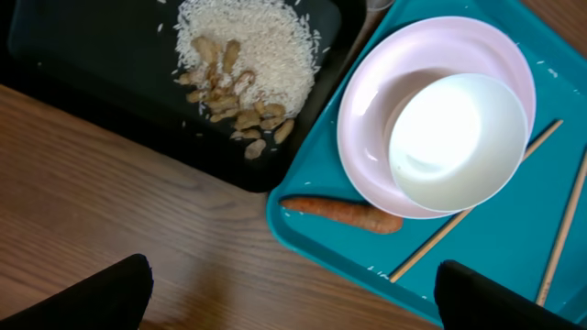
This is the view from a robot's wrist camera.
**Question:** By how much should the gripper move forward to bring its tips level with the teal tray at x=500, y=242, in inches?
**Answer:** 7.7 inches

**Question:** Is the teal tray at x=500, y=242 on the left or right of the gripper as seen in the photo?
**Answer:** right

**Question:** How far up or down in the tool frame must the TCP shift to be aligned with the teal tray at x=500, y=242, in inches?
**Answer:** down by 6.2 inches

